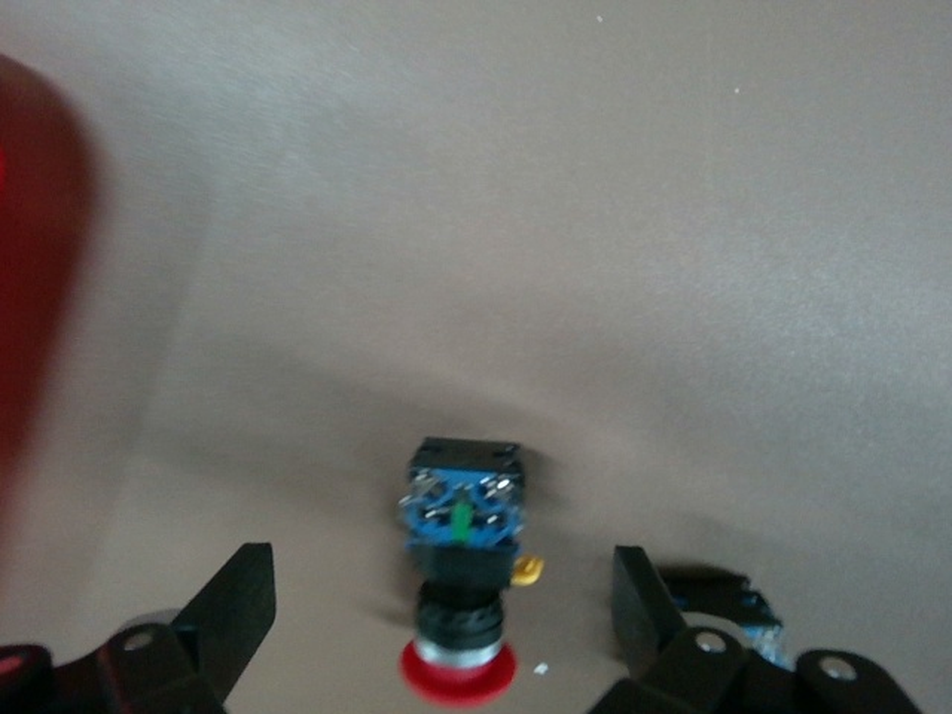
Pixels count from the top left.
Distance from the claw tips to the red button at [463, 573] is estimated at 10 millimetres.
